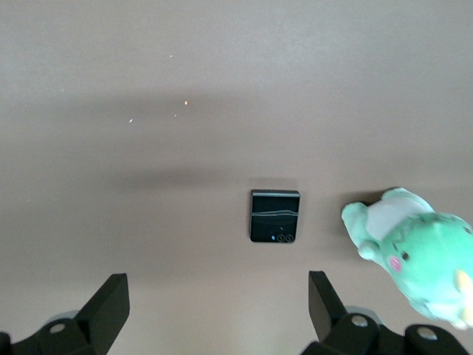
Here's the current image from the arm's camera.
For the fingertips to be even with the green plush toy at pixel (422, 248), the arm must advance 13.5 cm.
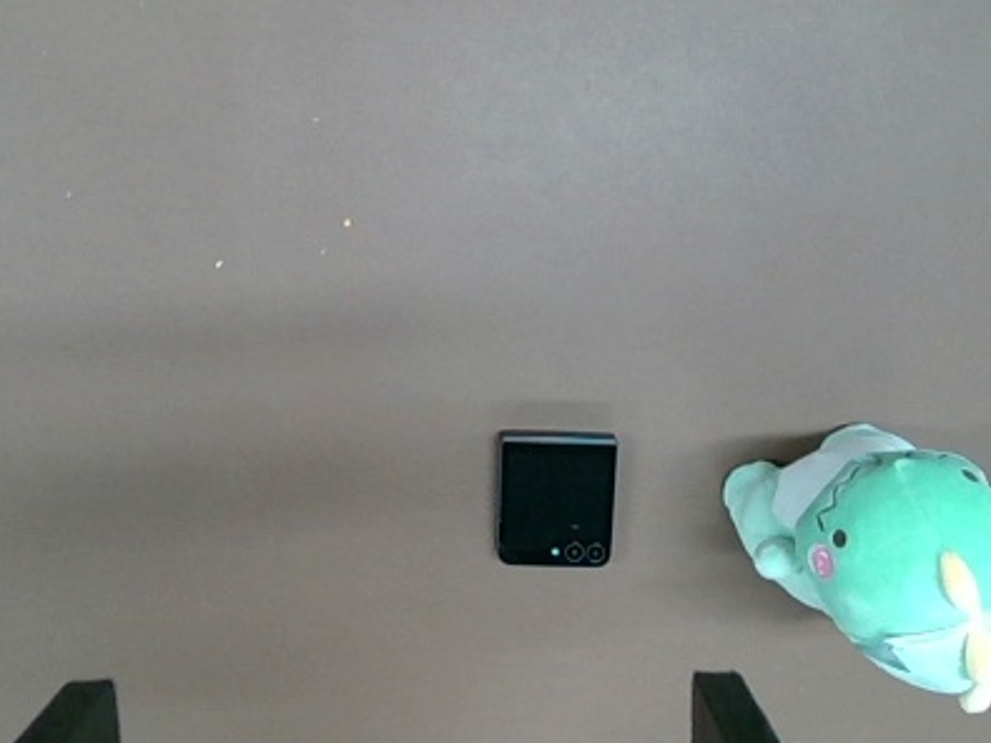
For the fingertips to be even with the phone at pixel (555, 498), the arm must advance 42.3 cm.
